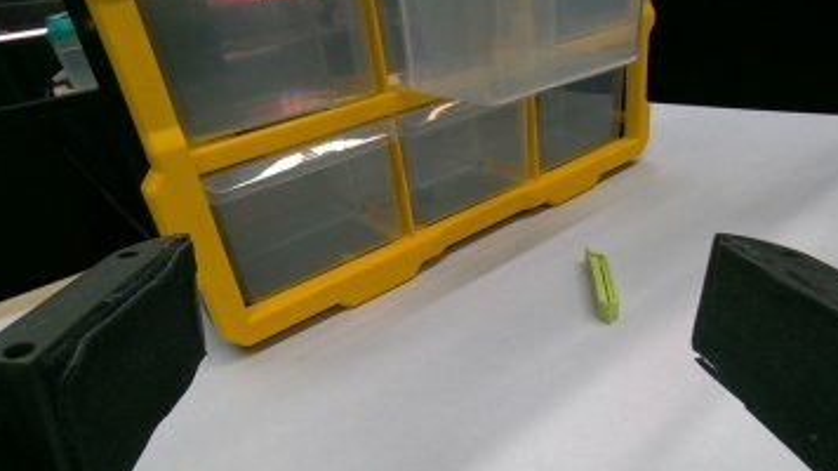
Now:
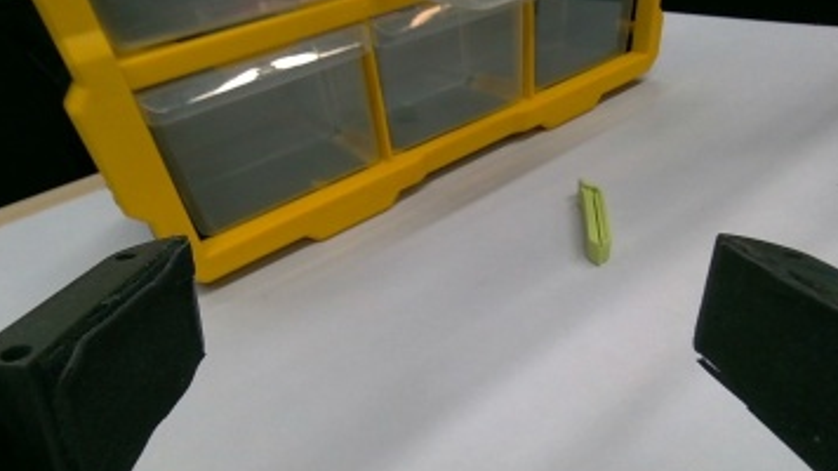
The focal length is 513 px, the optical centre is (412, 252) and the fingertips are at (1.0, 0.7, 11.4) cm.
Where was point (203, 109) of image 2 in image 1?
[255, 190]
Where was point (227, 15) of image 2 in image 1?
[276, 112]
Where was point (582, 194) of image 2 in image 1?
[589, 261]
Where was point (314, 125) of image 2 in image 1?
[341, 206]
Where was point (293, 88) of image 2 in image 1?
[325, 173]
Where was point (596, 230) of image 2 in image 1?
[604, 291]
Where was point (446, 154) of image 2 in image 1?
[462, 229]
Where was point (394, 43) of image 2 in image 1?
[416, 133]
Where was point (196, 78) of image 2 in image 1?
[250, 165]
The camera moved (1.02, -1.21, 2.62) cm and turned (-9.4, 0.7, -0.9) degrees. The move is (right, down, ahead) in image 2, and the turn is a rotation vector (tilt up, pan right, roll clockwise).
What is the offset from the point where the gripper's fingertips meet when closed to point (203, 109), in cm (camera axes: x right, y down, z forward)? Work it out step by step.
Same point in image 1: (255, 190)
Lens distortion: small
Without the rotation = (255, 190) rotated by (9.4, -0.7, 0.9) degrees = (244, 99)
Disparity in x = 244 − 203 = 41 px
Pixels from centre = 244 − 412 = -168 px
Depth = (focal length × move right − pixels from centre × move ahead) ÷ disparity = (513 × 1.02 − (-168) × 2.62) ÷ 41 = (523.26 − (-440.16)) ÷ 41 = 963.42 ÷ 41 = 23.5 cm
Right of the camera = (x − centre x) × depth ÷ focal length = (203 − 412) × 23.5 ÷ 513 = -9.6 cm
Down from the camera = (y − centre y) × depth ÷ focal length = (109 − 252) × 23.5 ÷ 513 = -6.6 cm
Offset = (right, down, depth) − fingertips = (-9.6, -6.6, 23.5) − (1.0, 0.7, 11.4) = (-10.6, -7.3, 12.1) cm
If I closed now, would that point be between the fingertips? no
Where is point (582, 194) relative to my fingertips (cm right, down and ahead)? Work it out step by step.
Same point in image 1: (589, 261)
Lens distortion: small
Without the rotation = (589, 261) rotated by (9.4, -0.7, 0.9) degrees = (584, 179)
Disparity in y = 179 − 194 = -15 px
Pixels from centre = 179 − 252 = -73 px
Depth = (focal length × move down − pixels from centre × move ahead) ÷ disparity = (513 × (-1.21) − (-73) × 2.62) ÷ (-15) = (-620.73 − (-191.26)) ÷ (-15) = -429.47 ÷ (-15) = 28.6 cm
Right of the camera = (x − centre x) × depth ÷ focal length = (582 − 412) × 28.6 ÷ 513 = 9.5 cm
Down from the camera = (y − centre y) × depth ÷ focal length = (194 − 252) × 28.6 ÷ 513 = -3.2 cm
Offset = (right, down, depth) − fingertips = (9.5, -3.2, 28.6) − (1.0, 0.7, 11.4) = (8.5, -3.9, 17.2) cm
If I closed now, would that point be between the fingertips? no
